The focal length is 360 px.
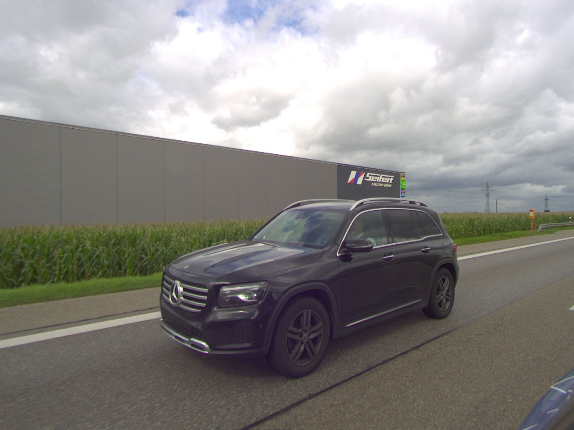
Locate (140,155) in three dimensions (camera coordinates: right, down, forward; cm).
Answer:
(-2301, -898, 5507)

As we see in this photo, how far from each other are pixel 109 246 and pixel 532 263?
1390 cm

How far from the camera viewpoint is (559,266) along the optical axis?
33.1 ft

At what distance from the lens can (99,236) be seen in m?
14.0

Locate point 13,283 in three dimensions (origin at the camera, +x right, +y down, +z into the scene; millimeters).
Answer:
(-7861, 1903, 10004)

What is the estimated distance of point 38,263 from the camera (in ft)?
34.1

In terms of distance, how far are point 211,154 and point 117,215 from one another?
19359mm

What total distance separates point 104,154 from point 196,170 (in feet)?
48.9

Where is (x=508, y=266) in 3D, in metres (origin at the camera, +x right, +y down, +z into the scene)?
(6.09, 1.38, 10.03)

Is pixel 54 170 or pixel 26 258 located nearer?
pixel 26 258

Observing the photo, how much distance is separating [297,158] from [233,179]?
17.9m

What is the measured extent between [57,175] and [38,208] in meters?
4.82

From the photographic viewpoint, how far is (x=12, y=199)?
44.1 m

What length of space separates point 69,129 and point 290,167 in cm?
4210

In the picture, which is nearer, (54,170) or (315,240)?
(315,240)

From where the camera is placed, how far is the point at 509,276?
334 inches

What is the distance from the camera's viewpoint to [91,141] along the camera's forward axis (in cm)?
5036

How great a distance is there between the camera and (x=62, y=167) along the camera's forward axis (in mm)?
47950

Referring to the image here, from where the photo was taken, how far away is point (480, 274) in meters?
8.71

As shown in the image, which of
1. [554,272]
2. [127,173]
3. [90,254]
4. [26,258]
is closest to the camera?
[554,272]

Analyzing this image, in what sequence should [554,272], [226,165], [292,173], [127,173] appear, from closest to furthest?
[554,272]
[127,173]
[226,165]
[292,173]

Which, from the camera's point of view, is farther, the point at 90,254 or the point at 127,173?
the point at 127,173

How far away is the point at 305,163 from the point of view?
8000 cm
